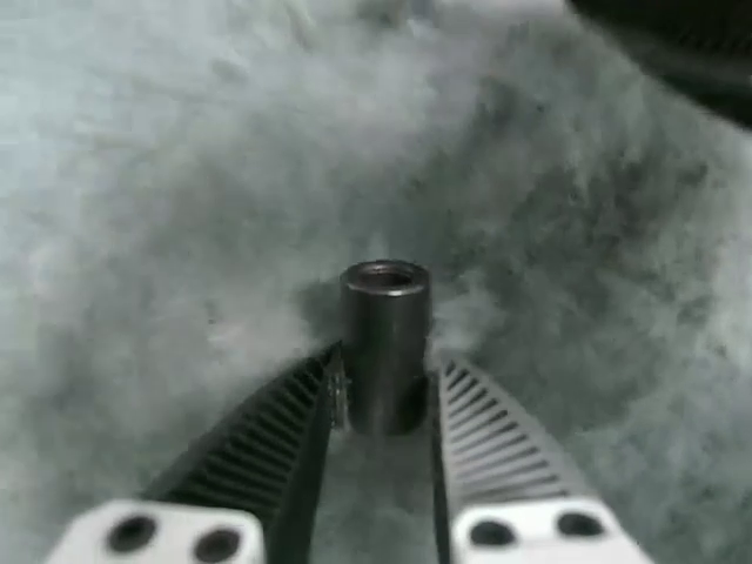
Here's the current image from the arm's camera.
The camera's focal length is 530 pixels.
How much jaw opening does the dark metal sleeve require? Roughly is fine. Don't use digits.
Eighteen millimetres
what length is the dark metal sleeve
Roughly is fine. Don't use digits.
Thirty-nine millimetres
